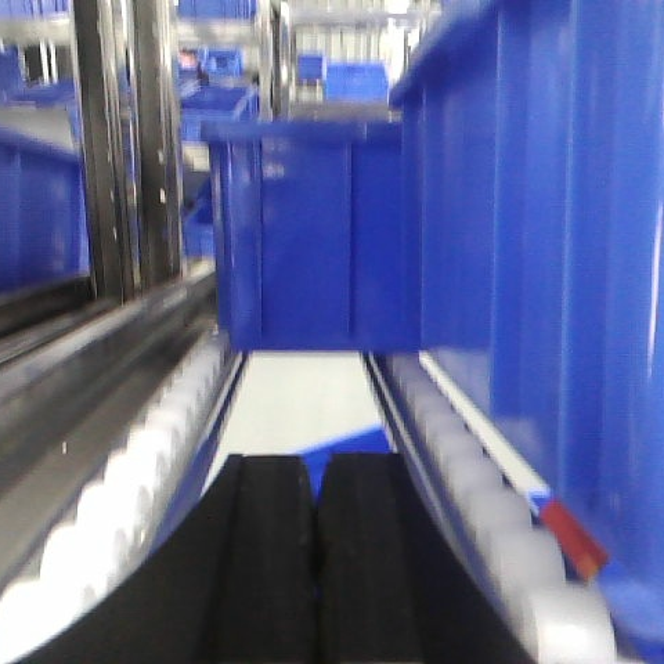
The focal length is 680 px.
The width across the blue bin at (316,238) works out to 15.3 centimeters.
